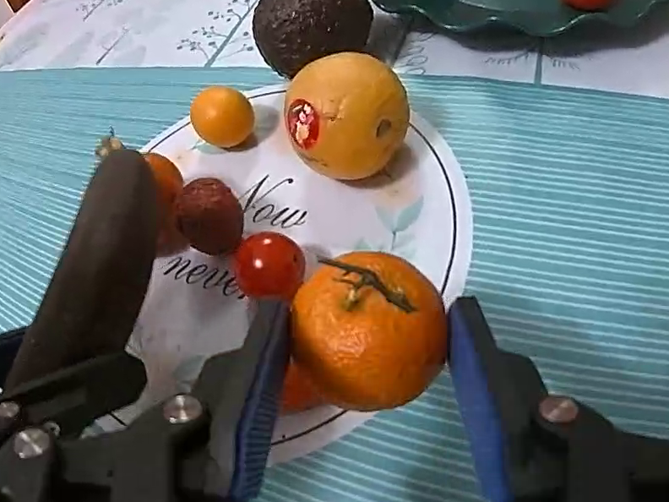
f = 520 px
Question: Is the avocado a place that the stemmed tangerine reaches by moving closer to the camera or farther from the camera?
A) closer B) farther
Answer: B

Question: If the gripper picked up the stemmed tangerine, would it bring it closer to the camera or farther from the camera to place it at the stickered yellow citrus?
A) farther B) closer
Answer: A

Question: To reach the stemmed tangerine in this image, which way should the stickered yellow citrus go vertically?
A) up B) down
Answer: B

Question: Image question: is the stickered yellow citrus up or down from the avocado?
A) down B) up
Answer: A

